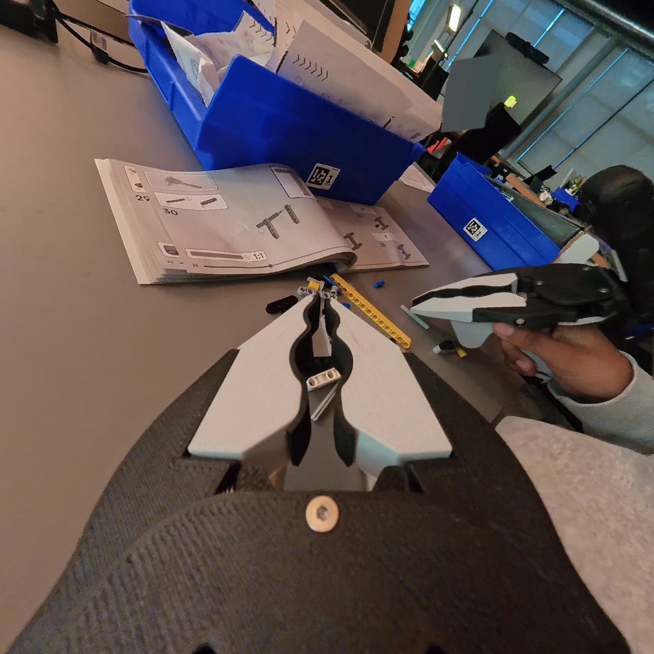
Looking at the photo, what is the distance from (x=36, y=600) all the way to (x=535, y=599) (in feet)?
0.475

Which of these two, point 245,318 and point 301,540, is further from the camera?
point 245,318

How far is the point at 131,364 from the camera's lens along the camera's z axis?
5.65 inches

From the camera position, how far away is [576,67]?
485.1cm

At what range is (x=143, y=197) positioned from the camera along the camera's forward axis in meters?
0.208

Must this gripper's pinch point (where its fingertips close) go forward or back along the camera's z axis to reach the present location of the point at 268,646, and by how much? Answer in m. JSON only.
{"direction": "back", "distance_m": 0.116}

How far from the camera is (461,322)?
276 millimetres

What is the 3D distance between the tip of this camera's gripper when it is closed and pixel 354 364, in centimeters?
6.8

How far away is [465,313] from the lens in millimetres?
256

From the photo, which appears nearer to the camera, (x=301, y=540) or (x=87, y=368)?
(x=301, y=540)

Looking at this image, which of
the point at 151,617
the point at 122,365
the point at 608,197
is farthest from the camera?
the point at 608,197

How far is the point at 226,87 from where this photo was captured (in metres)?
0.203

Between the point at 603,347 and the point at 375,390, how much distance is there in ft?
0.923

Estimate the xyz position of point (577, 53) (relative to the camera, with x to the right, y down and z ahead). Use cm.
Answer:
(437.3, -477.2, 479.6)

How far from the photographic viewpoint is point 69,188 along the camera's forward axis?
7.24 inches

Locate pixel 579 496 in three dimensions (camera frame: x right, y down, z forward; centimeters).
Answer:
(17.7, 11.9, 19.1)

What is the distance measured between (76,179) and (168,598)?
0.842 ft

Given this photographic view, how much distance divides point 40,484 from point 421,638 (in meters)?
0.141

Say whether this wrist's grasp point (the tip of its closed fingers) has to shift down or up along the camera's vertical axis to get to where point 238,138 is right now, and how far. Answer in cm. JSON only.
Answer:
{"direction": "up", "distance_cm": 15.3}

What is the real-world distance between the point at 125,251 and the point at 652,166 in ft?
25.483

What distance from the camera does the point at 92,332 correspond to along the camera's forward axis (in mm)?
143

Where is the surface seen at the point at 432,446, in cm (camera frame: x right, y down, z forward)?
(2.5, 2.9, 6.6)

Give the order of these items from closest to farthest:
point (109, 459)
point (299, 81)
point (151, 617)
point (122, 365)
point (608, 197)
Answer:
point (151, 617) < point (109, 459) < point (122, 365) < point (608, 197) < point (299, 81)

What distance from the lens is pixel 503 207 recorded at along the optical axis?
0.525 m

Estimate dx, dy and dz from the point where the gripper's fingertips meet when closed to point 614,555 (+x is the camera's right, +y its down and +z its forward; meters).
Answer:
(0.168, 0.147, 0.007)

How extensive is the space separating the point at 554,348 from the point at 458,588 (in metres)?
0.278
